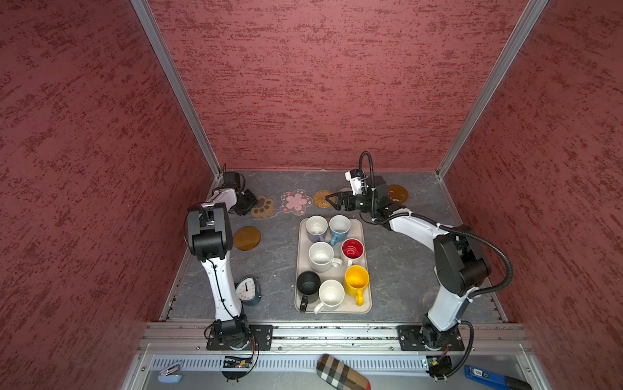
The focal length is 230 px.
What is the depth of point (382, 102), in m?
0.964
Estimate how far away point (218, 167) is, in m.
1.262
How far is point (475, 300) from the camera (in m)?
0.836
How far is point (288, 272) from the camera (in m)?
0.903
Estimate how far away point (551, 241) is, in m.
0.681
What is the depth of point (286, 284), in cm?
87.5
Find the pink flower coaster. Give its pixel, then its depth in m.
(296, 202), 1.113 m
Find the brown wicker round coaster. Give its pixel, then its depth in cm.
(319, 199), 111.4 cm
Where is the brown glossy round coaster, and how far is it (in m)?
(397, 193), 1.136 m
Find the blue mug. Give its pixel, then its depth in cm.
(340, 225), 95.7 cm
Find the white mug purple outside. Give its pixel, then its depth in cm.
(316, 226), 98.9 cm
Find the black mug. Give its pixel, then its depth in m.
(309, 281), 0.863 m
